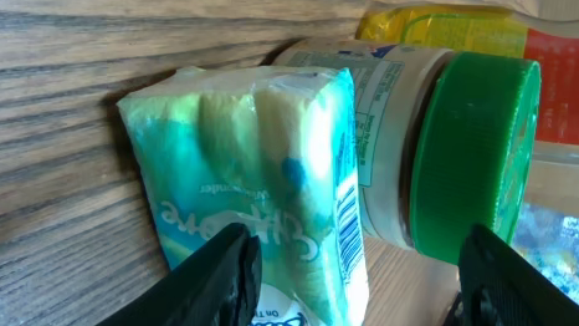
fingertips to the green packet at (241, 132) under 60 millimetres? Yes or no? Yes
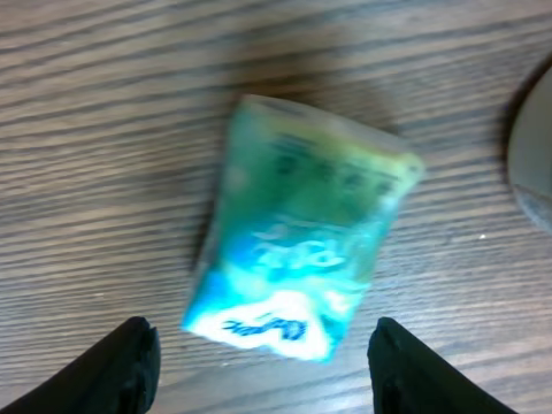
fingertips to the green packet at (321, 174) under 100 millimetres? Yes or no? Yes
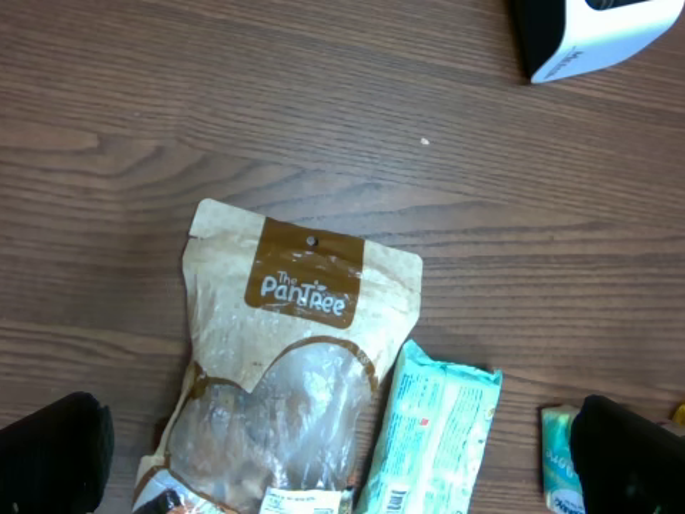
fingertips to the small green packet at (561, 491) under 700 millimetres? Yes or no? Yes
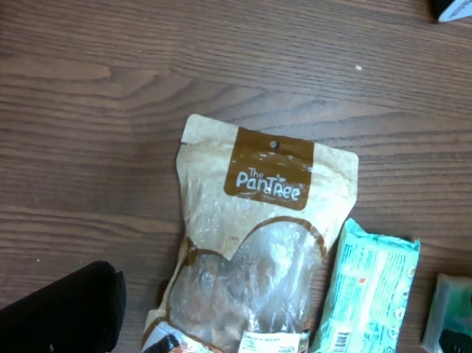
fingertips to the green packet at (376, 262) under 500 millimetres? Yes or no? Yes
